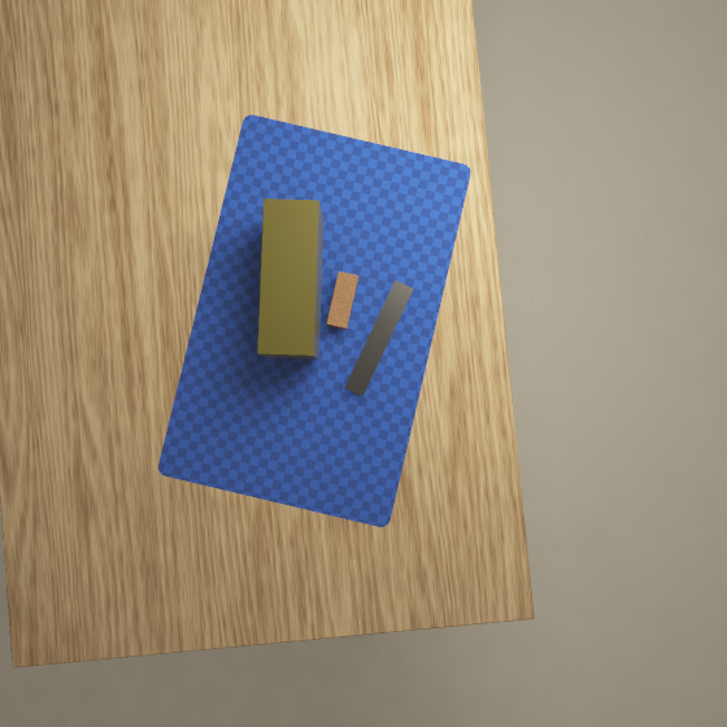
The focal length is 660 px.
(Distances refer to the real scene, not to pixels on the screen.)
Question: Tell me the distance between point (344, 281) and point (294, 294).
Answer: Roughly 123 mm

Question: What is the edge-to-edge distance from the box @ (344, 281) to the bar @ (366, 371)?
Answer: Roughly 38 mm

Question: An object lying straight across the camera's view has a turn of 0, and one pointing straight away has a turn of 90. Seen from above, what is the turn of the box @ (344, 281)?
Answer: Roughly 77 degrees

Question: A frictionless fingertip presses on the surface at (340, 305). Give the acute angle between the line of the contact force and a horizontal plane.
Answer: Roughly 90 degrees

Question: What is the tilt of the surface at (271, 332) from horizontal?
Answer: Roughly 0 degrees

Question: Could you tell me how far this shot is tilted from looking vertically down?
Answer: Roughly 2 degrees

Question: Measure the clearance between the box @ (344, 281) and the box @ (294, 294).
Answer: Roughly 12 mm

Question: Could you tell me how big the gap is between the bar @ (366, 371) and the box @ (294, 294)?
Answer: Roughly 59 mm

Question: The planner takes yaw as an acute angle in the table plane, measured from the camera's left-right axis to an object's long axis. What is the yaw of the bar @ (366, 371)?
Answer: Roughly 65 degrees

